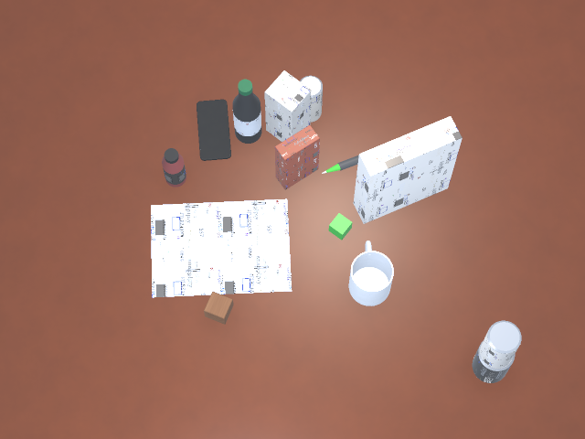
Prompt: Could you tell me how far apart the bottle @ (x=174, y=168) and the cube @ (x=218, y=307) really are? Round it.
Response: approximately 0.3 meters

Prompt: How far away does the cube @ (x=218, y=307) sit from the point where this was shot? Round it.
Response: approximately 2.9 meters

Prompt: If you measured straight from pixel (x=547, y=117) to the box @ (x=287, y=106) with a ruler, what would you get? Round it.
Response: approximately 0.6 meters

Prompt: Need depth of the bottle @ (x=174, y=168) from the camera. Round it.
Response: approximately 3.0 meters

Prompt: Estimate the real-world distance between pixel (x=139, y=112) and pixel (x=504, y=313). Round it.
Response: approximately 0.9 meters

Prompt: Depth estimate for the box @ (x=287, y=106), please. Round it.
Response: approximately 2.9 meters

